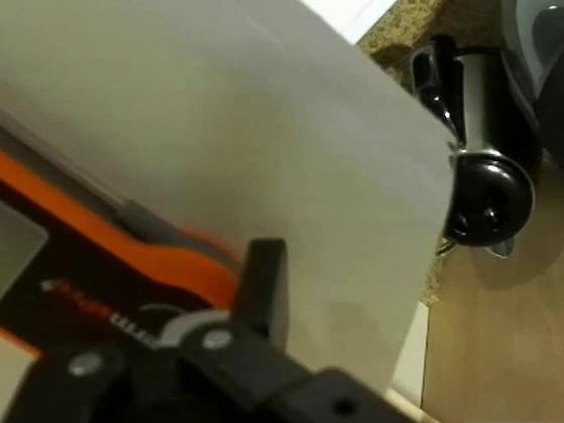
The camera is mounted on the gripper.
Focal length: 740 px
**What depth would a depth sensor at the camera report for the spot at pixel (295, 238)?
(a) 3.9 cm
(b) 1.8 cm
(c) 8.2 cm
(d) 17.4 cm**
d

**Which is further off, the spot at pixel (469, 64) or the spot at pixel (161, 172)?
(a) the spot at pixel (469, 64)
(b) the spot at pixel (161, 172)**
a

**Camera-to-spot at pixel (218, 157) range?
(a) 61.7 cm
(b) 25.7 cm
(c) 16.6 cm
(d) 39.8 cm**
c

